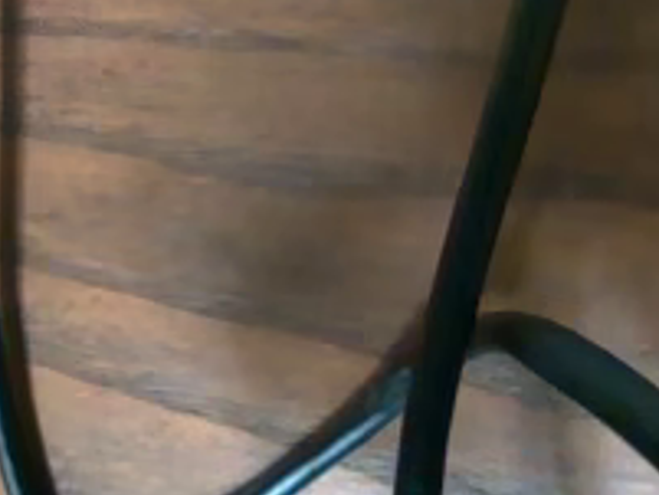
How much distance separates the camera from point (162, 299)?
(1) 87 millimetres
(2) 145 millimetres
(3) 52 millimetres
2
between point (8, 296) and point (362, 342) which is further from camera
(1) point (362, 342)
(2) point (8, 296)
2
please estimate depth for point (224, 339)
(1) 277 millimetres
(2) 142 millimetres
2
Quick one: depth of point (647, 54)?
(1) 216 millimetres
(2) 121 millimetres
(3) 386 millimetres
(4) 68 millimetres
2
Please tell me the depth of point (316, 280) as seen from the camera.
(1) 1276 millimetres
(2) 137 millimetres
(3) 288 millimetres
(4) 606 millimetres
2
